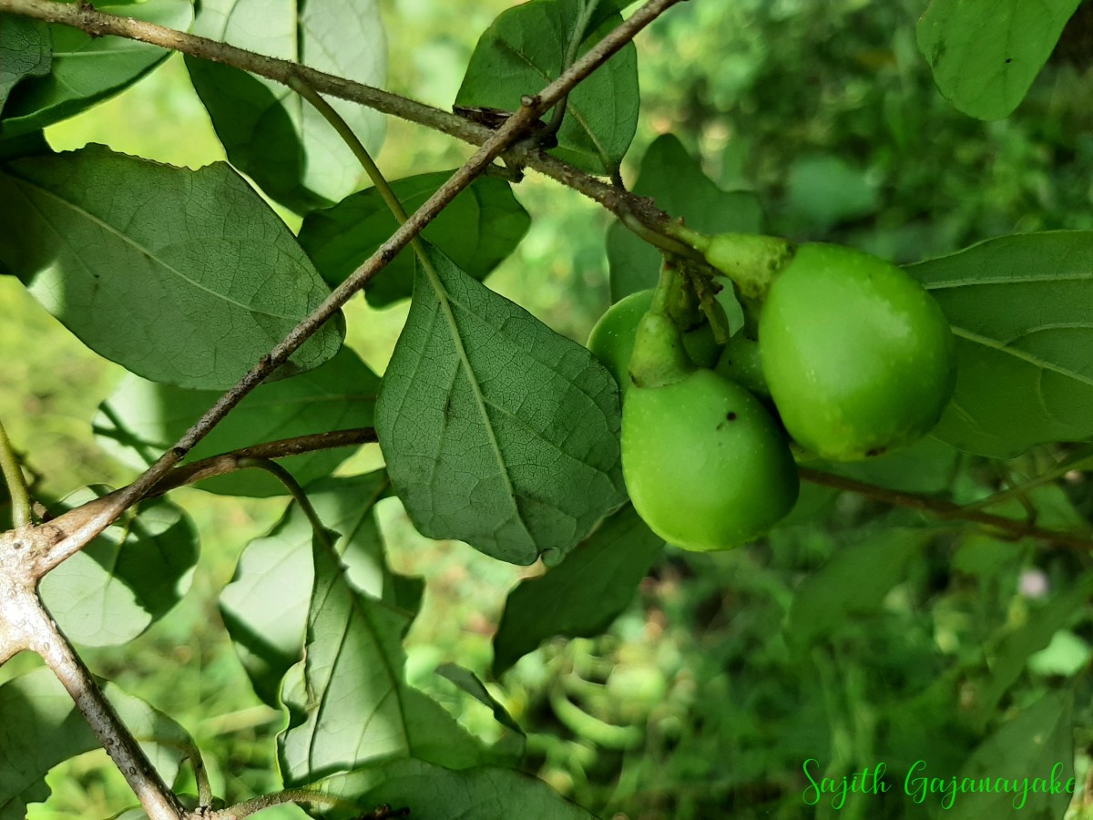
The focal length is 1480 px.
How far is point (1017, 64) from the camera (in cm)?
15.9
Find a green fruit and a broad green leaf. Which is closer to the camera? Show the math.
Green fruit: pixel (852, 353), depth ~ 12.6 cm
Broad green leaf: pixel (496, 423), depth ~ 15.4 cm
Compare the depths: 12.6 < 15.4
Closer to the camera: green fruit
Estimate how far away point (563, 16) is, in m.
0.158
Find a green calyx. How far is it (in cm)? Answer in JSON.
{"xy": [741, 257], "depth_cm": 13.4}
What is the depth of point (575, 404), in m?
0.152
